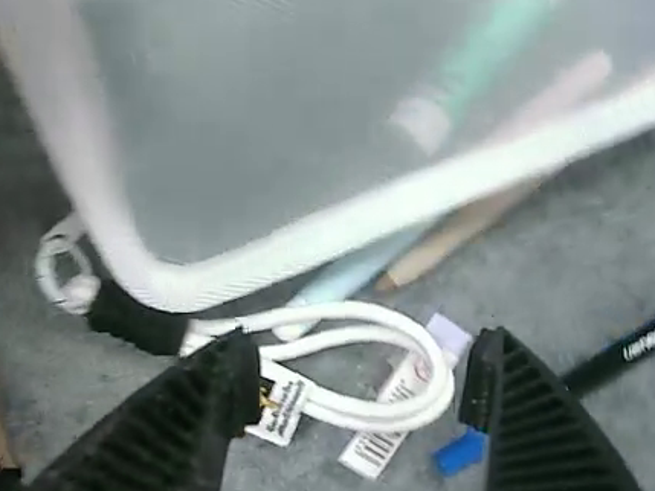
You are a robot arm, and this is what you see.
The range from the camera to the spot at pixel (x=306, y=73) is 225 millimeters.
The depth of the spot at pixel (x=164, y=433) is 103 millimeters.
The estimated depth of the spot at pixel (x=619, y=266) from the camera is 241 millimeters.
